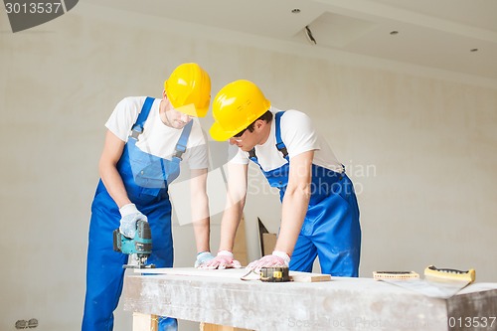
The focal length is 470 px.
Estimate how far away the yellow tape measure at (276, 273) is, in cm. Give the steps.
Opposite edges: (259, 274), (289, 274)
True size ≈ 8.5 cm
Apparent size = 289 - 259 = 30 px
Depth = focal length · true size / apparent size = 470 · 8.5 / 30 = 133.2 cm
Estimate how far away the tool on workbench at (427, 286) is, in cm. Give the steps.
Opposite edges: (373, 274), (473, 283)
True size ≈ 23.1 cm
Apparent size = √((473 - 373)² + (283 - 274)²) = 100 px
Depth = focal length · true size / apparent size = 470 · 23.1 / 100 = 108.6 cm
